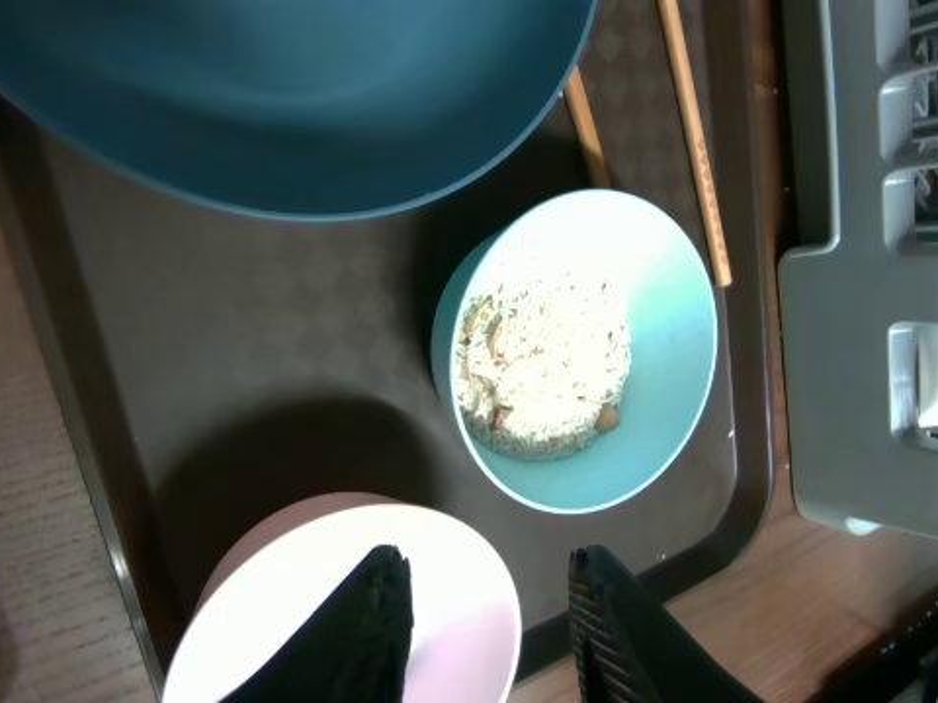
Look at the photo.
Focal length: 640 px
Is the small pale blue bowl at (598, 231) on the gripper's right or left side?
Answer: Right.
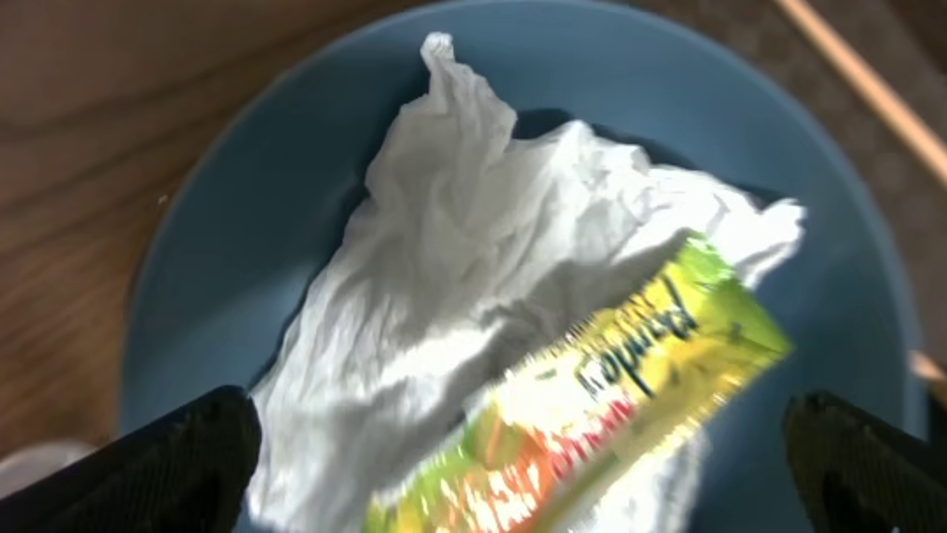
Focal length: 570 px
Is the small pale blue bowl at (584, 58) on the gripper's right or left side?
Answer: Right.
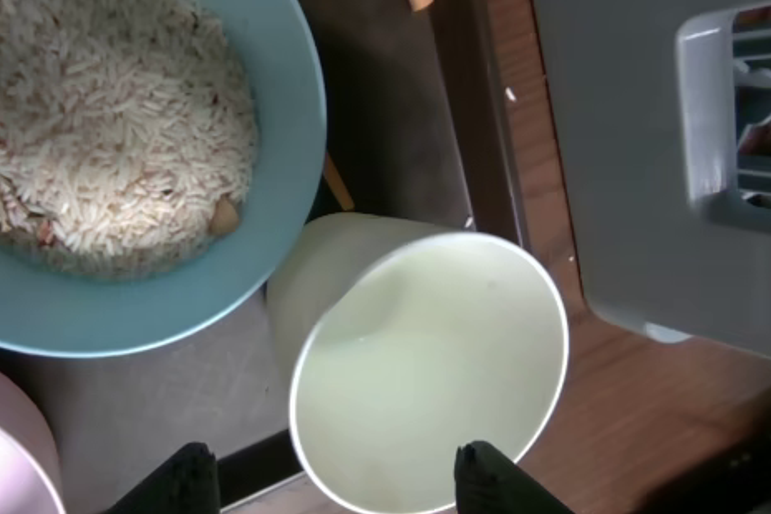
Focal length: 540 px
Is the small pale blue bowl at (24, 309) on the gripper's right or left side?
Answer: Left.
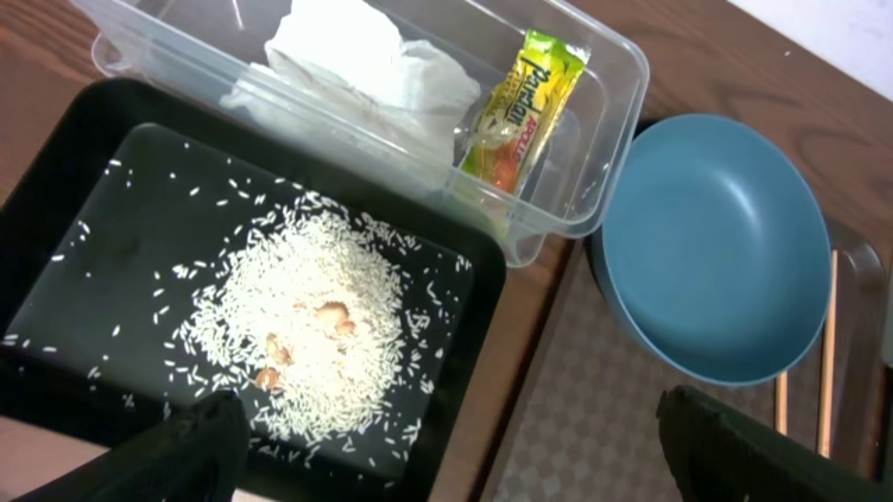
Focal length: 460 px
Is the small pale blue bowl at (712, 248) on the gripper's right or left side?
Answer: Right.
